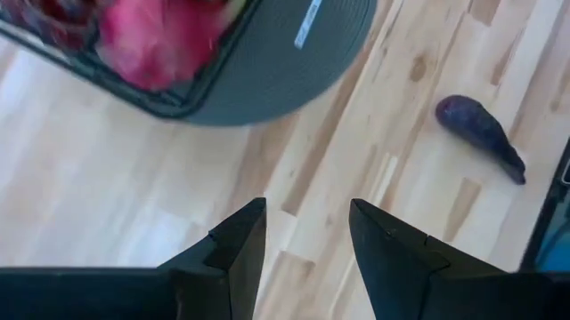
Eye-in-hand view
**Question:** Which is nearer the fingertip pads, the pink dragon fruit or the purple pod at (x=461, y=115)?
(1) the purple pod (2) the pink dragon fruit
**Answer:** 2

